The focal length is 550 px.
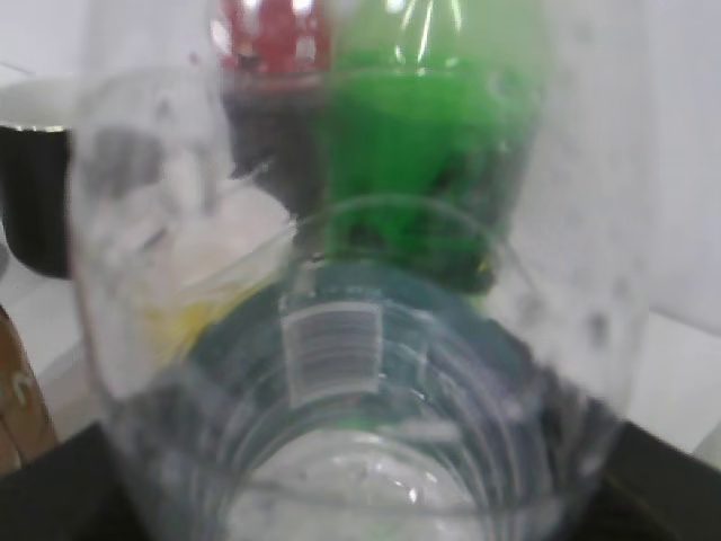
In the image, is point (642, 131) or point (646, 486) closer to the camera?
point (646, 486)

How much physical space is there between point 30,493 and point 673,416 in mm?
266

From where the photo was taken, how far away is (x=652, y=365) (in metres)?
0.286

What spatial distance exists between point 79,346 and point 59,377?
0.064 feet

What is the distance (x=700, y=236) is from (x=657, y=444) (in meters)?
0.275

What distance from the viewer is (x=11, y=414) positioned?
6.42 inches

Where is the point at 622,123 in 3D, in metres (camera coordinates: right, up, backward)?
(0.144, 0.070, -0.308)

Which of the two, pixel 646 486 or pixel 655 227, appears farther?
pixel 655 227

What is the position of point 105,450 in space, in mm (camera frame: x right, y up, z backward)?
(-34, -27, -74)

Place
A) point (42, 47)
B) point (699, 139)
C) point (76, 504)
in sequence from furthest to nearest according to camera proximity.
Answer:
point (42, 47)
point (699, 139)
point (76, 504)

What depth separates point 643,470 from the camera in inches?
2.62

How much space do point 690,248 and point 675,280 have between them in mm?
22

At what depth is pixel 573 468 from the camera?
69mm

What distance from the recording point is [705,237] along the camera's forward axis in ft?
0.997

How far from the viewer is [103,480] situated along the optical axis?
6.7 cm

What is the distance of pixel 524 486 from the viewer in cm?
8.3

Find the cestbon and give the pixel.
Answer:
(350,373)

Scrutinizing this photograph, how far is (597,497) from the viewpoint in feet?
0.199
